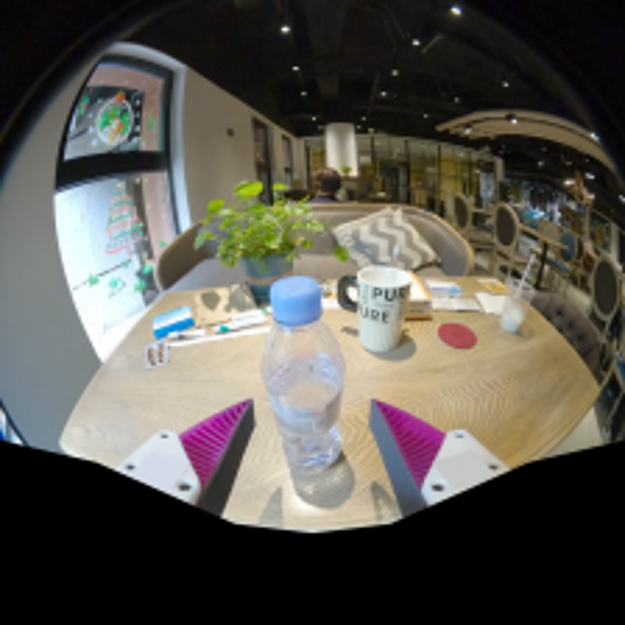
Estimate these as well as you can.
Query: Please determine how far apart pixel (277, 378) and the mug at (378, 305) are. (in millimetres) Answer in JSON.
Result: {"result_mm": 253}
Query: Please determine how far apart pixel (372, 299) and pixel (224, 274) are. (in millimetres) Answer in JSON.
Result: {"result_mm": 1143}
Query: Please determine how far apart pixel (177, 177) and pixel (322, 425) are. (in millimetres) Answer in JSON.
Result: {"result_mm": 2009}
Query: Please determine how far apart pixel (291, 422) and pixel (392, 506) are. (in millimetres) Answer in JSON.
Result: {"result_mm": 162}
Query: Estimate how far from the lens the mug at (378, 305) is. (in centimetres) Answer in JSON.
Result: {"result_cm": 36.7}
